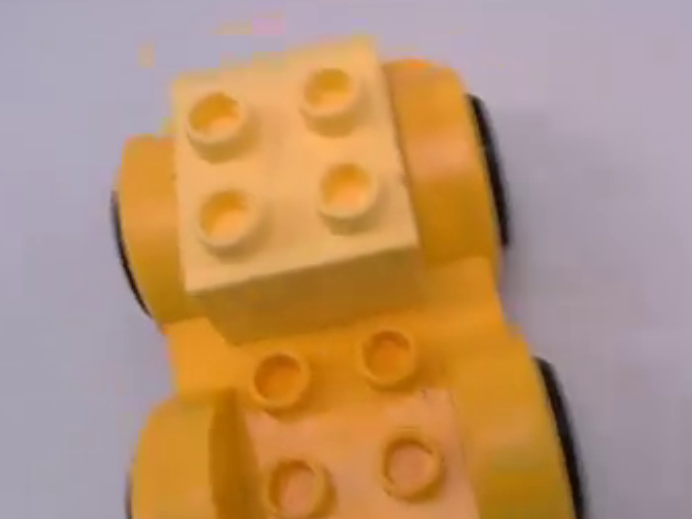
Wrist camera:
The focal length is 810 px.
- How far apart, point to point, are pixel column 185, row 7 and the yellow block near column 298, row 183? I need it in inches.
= 3.6
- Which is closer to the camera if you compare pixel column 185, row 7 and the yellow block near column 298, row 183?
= yellow block near column 298, row 183
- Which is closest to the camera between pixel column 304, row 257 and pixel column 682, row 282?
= pixel column 304, row 257
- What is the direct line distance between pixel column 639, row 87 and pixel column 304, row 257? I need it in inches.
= 3.3
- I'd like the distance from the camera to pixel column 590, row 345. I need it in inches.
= 5.2
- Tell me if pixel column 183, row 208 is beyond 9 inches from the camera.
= no
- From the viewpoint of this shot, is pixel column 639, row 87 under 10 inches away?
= yes
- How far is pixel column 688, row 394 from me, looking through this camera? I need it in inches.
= 4.9
